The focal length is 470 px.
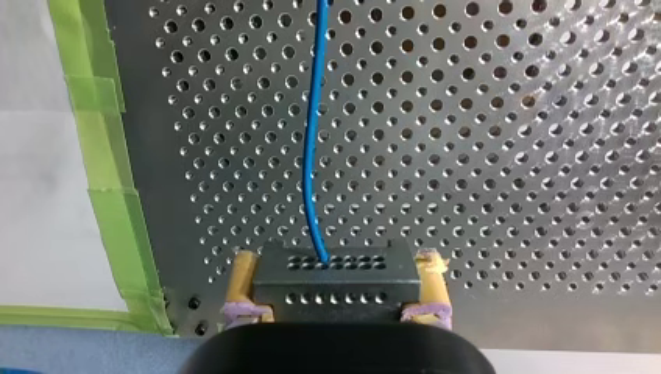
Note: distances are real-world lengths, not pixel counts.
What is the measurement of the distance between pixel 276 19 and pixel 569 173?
22.5 centimetres

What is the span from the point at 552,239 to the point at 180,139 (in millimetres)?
288

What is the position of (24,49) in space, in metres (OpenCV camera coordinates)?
(-0.217, -0.106, 0.331)

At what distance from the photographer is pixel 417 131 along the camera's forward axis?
33.0 cm

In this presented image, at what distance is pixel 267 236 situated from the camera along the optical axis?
0.382 meters

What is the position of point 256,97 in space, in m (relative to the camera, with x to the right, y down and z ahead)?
(-0.053, -0.072, 0.328)

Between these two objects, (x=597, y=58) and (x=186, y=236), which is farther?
(x=186, y=236)

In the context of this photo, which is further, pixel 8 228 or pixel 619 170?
pixel 8 228

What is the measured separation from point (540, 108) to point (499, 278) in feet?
0.450

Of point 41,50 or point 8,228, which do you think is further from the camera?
point 8,228

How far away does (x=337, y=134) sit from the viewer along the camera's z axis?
33.7cm

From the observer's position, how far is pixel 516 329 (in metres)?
0.394

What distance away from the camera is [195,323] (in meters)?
0.429

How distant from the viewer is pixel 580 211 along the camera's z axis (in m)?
0.341

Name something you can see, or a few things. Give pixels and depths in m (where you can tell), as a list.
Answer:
- black connector (334, 296)
- perforated table (505, 117): 0.318 m

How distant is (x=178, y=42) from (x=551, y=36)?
0.780 feet

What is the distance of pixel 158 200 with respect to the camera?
0.379m

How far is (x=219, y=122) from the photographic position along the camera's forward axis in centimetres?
33.9
